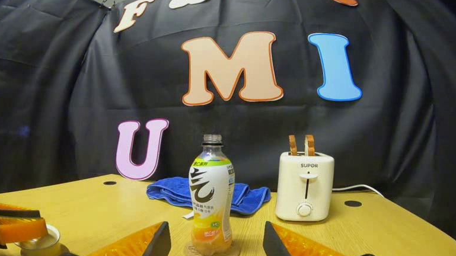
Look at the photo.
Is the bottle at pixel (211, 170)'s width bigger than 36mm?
Yep
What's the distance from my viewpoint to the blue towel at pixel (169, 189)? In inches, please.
The camera is 21.2in from the blue towel at pixel (169, 189).
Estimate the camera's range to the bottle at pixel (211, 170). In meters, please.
Looks like 0.237m.
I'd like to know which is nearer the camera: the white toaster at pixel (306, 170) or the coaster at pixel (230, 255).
That would be the coaster.
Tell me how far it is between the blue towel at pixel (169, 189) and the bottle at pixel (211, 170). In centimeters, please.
About 35.3cm, straight-line.
